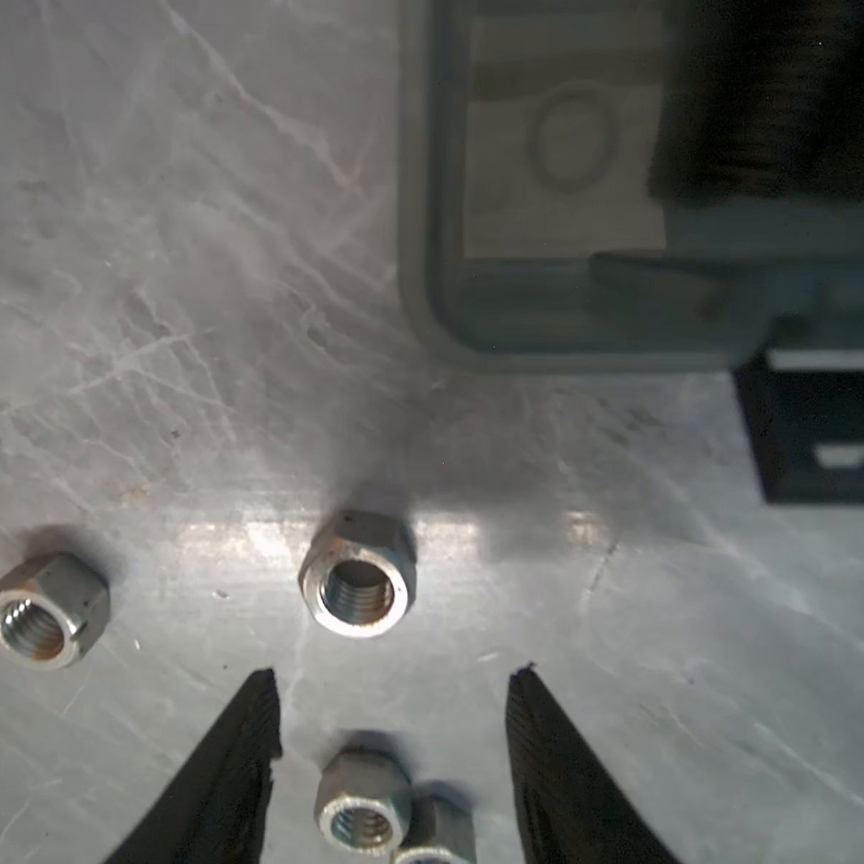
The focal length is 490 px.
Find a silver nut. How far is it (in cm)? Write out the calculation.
Location: (361, 793)
Edges: (318, 794), (410, 811)
Size in pixels = √((410 - 318)² + (811 - 794)²) = 94 px
Actual size ≈ 2.6 cm
Distance = focal length × actual size / size in pixels = 490 × 2.6 / 94 = 13.6 cm
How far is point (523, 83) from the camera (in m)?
0.084
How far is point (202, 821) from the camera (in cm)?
6.2
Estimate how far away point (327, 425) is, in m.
0.110
